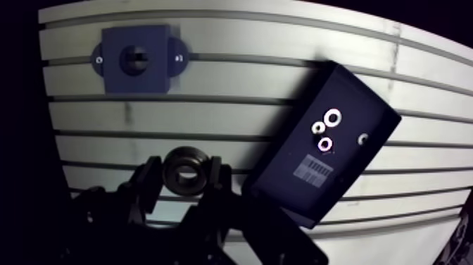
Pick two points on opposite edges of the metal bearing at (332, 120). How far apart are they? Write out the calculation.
Actual size ≈ 2.4 cm
Endpoints: (332, 108), (332, 127)
Apparent size = 127 − 108 = 19 px
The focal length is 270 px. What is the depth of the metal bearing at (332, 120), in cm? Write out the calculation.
Distance = focal length × actual size ÷ apparent size = 270 × 2.4 ÷ 19 = 34.1 cm
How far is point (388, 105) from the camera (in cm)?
29.8
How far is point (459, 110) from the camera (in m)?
0.337
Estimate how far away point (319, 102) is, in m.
0.319
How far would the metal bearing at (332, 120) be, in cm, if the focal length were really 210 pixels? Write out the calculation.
Distance = focal length × actual size ÷ apparent size = 210 × 2.4 ÷ 19 = 26.5 cm
